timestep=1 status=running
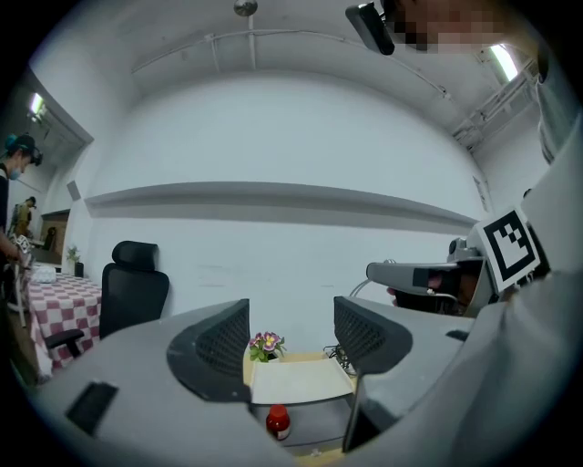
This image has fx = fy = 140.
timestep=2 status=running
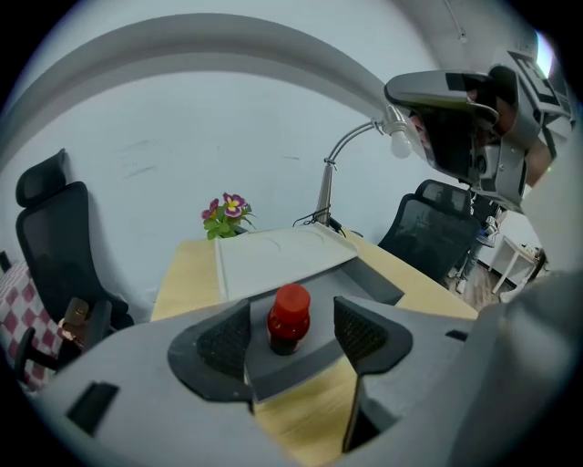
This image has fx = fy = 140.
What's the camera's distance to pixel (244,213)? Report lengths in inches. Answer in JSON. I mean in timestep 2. {"result_in": 12.3}
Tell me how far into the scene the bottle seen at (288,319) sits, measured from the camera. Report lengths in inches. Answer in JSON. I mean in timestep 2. {"result_in": 4.1}
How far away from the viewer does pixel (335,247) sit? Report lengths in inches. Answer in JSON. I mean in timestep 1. {"result_in": 30.6}
